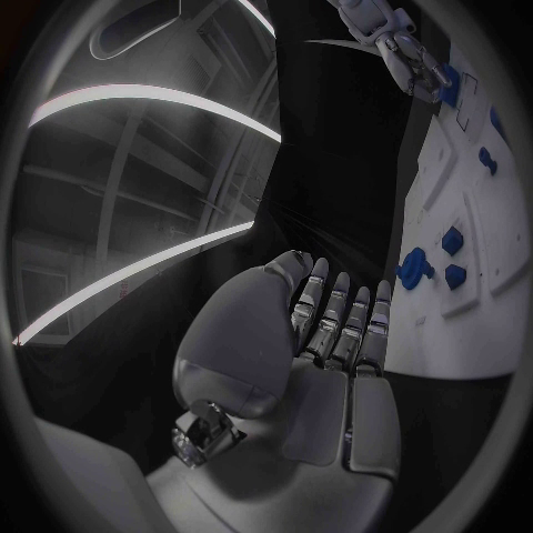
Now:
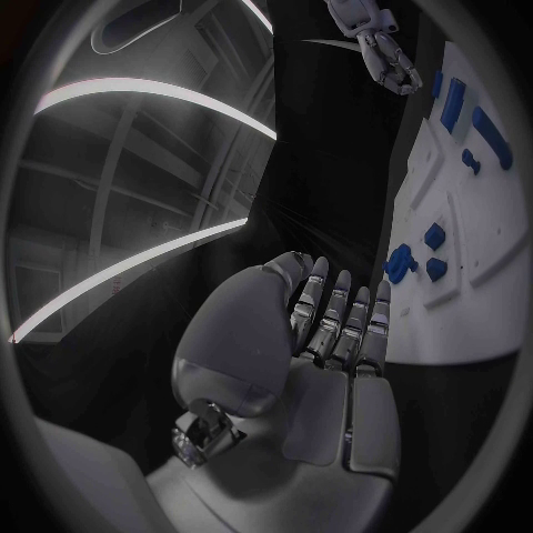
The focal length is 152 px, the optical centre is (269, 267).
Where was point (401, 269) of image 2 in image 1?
[416, 274]
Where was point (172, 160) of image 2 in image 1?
[178, 165]
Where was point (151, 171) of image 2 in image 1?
[157, 176]
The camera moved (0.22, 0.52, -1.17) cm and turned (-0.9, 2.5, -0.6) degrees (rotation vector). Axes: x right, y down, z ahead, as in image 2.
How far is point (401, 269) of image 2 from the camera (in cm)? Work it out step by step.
In image 1: (416, 274)
Lens distortion: too large to triangulate
Depth ≈ 16.4 cm
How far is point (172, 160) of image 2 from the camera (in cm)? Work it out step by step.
In image 1: (178, 165)
Lens distortion: too large to triangulate
Depth ≈ 187.4 cm
